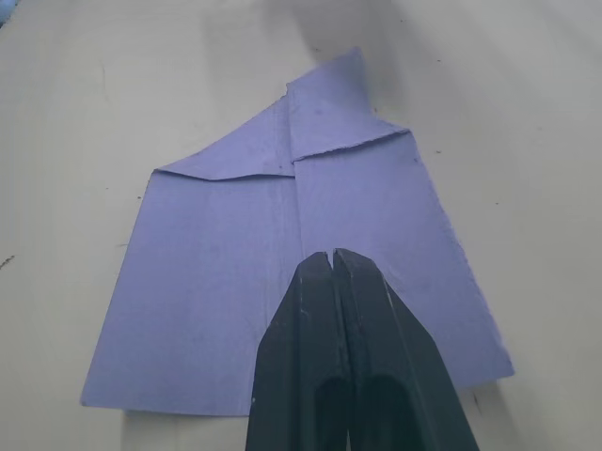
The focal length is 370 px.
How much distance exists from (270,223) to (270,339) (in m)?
0.054

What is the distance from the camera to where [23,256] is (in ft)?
0.366

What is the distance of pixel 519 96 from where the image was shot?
14.4 centimetres

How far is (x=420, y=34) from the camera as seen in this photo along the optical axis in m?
0.166

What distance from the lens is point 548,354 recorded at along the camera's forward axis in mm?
92

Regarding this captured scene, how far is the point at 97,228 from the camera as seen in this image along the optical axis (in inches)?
4.65

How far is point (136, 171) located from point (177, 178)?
0.059 feet

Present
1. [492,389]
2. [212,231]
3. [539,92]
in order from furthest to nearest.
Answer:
1. [539,92]
2. [212,231]
3. [492,389]

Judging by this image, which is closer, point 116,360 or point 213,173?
point 116,360

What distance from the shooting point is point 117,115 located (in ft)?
0.468

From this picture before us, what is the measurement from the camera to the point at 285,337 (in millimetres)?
66

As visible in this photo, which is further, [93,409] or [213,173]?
[213,173]

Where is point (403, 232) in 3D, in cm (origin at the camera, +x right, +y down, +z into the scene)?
(3.0, 0.3, 10.9)

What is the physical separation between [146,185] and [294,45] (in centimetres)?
9.1

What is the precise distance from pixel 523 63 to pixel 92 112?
0.179 metres

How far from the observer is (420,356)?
0.062 m

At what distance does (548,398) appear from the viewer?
8.7 cm

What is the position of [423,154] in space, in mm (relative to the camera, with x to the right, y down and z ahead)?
(44, -25, 131)

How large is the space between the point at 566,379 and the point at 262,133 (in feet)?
0.378

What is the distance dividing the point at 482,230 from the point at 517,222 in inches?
0.47

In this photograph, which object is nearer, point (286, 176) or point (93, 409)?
point (93, 409)

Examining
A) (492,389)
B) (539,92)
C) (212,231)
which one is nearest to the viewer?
(492,389)

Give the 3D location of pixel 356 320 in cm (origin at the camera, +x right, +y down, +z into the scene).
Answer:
(1.0, 1.7, 6.6)
